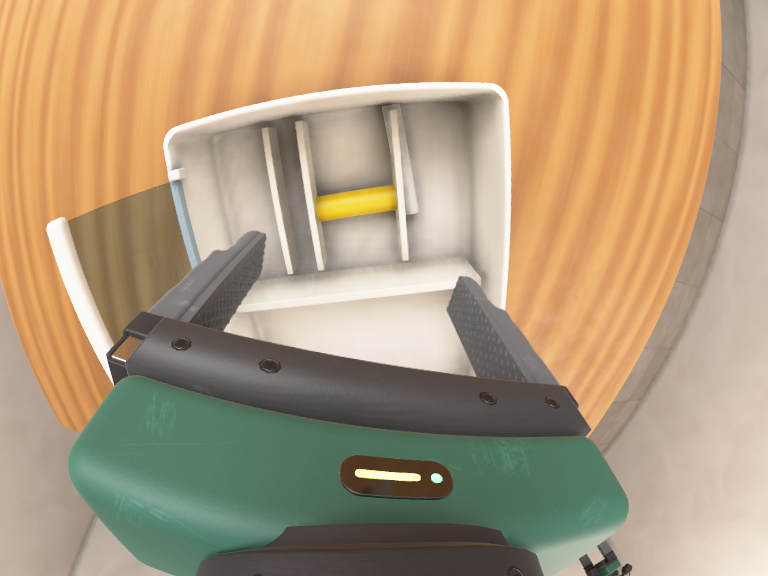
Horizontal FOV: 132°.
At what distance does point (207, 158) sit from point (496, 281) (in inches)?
11.30

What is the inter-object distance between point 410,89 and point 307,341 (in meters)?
0.289

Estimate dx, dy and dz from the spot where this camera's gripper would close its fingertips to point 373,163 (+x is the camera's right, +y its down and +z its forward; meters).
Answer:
(0.003, -0.109, 0.114)

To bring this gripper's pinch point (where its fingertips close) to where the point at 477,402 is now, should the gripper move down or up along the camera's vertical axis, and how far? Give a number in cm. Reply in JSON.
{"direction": "down", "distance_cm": 3.5}

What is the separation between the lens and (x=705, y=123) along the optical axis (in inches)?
11.20

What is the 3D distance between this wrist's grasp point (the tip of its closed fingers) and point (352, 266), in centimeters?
16.0

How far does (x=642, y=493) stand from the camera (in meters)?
1.428

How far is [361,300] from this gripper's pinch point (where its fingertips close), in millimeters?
177

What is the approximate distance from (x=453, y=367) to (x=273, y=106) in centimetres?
35.3

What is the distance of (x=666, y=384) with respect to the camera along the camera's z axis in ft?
4.946

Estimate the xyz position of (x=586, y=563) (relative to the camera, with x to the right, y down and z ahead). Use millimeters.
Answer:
(578, 786, 589)

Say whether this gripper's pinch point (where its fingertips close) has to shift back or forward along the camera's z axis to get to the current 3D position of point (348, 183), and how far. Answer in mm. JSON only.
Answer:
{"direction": "forward", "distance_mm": 121}

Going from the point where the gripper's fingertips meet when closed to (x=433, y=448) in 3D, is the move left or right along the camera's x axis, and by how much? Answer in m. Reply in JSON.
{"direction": "right", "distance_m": 0.022}

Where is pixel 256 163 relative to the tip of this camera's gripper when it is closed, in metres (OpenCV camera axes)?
(-0.110, -0.112, 0.104)

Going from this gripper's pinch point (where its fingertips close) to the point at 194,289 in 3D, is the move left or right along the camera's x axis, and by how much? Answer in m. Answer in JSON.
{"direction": "left", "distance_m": 0.052}

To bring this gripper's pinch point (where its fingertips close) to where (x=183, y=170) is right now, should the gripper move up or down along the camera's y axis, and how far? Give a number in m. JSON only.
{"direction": "up", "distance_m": 0.081}

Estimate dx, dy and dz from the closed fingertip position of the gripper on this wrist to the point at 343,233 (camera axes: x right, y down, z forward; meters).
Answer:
(-0.027, -0.046, 0.142)

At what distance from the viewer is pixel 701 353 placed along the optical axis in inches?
50.31

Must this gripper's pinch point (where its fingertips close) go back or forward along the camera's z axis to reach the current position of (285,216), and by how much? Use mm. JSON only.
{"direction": "forward", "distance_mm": 111}

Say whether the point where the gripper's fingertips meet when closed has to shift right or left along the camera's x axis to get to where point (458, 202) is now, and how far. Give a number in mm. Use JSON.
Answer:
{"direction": "right", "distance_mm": 88}
